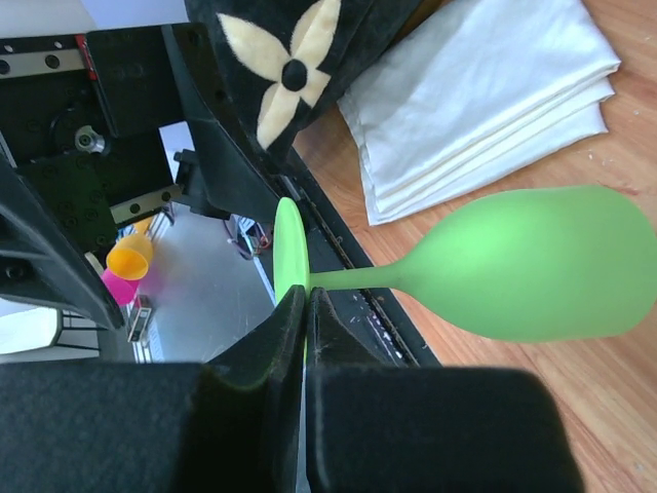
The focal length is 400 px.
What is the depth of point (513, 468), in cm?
2.8
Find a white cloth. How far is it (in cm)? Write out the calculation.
Pixel: (498, 82)
Opposite edges: (356, 142), (600, 34)
Apparent size = sqrt((600 - 356)^2 + (142 - 34)^2) = 267 px
True size ≈ 23.5 cm
Distance = focal length * true size / apparent size = 400 * 23.5 / 267 = 35.2 cm
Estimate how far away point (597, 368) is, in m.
0.283
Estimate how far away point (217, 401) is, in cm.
3.8
